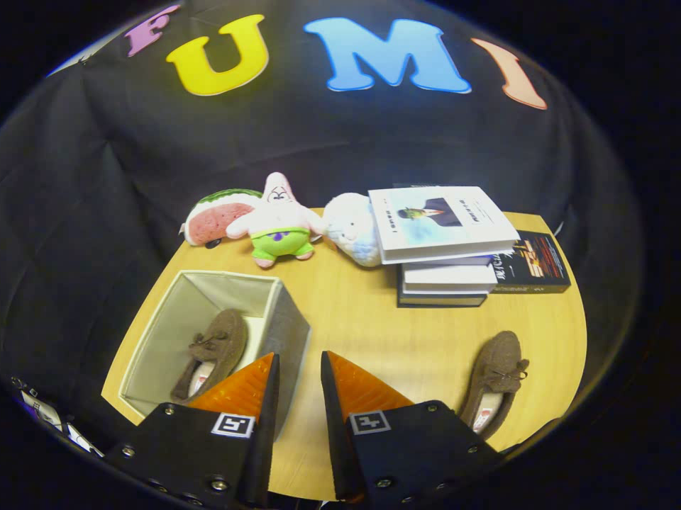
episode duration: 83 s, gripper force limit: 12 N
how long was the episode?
The episode lasted 83 s.
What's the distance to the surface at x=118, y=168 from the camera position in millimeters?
593
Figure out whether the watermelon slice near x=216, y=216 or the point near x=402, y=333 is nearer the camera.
point near x=402, y=333
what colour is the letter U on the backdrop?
yellow
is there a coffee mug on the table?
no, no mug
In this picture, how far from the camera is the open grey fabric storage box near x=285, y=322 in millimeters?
282
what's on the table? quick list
plush toys, books, storage bin, brown shoes
